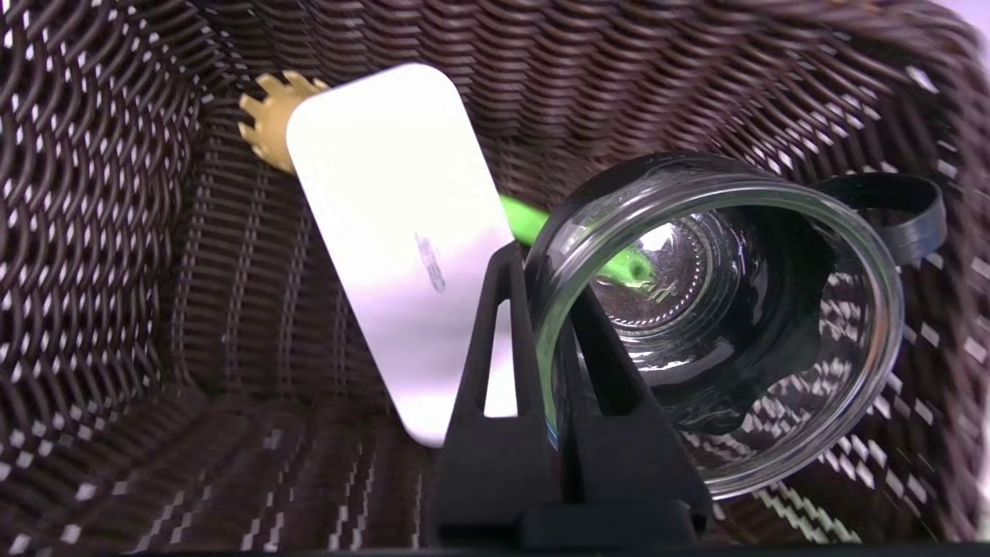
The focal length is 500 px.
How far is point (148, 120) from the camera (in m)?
0.183
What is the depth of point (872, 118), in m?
0.164
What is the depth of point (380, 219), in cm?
16.9
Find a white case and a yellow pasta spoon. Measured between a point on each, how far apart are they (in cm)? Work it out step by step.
White case: pixel (394, 240), depth ≈ 16.9 cm
Yellow pasta spoon: pixel (267, 121), depth ≈ 18.9 cm
Gap in the image plane ≈ 7.1 cm
Depth gap = 18.9 - 16.9 = 2.0 cm
Straight-line distance = √(gap in the image plane² + depth gap²) = √(7.1² + 2.0²) = 7.4 cm
